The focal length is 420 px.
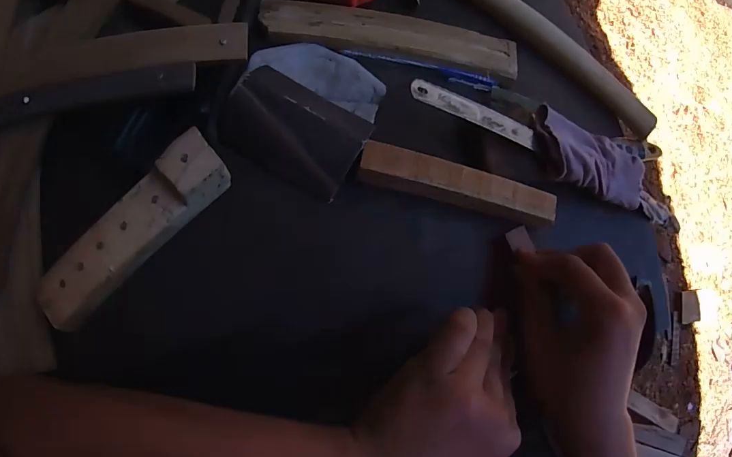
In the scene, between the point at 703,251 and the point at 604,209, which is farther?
the point at 703,251

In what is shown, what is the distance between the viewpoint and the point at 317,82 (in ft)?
1.00

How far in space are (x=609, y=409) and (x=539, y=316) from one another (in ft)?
0.25

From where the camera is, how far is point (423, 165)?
282 millimetres

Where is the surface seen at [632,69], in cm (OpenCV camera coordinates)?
(96.9, -62.0, 124.6)

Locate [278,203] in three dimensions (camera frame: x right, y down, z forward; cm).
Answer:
(-6.0, -1.8, 28.3)

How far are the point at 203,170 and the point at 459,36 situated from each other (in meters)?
0.24

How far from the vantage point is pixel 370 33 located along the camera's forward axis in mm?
319

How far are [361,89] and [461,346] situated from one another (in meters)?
0.20

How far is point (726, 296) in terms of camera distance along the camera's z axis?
3.798ft

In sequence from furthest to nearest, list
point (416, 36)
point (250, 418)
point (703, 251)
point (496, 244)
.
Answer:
point (703, 251) → point (416, 36) → point (496, 244) → point (250, 418)

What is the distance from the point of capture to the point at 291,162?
28.2cm

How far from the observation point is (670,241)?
112.6cm

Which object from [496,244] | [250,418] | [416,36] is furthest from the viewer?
[416,36]

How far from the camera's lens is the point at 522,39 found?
0.36m

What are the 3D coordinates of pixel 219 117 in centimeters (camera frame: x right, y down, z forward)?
(-10.4, -8.0, 28.0)

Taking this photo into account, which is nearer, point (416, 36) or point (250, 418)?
point (250, 418)

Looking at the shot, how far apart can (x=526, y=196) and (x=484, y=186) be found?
0.04 m

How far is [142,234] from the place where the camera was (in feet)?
0.78

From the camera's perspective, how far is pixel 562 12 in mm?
1229

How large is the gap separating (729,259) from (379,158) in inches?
65.99

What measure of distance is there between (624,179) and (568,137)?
0.07 metres
